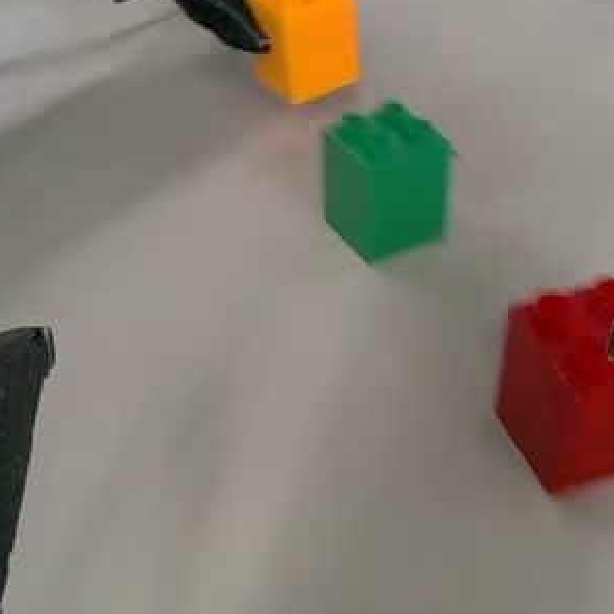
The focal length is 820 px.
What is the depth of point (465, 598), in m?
0.18
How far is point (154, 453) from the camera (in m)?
0.22
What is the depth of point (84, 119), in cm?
38.6
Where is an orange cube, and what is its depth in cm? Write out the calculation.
Location: (301, 7)
Edge pixels: (269, 37), (355, 24)
Size in the image = sqrt((355 - 269)^2 + (37 - 24)^2) = 87 px
True size: about 3.8 cm
Distance = focal length * true size / size in the image = 820 * 3.8 / 87 = 35.8 cm
